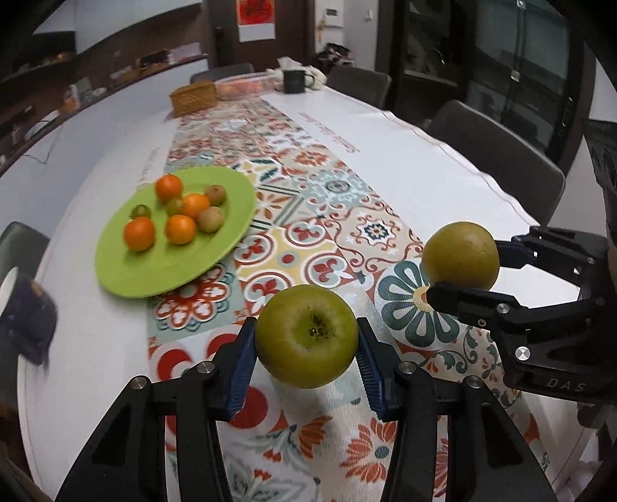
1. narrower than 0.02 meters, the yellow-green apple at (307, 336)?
No.
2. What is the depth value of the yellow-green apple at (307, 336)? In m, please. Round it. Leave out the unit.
0.10
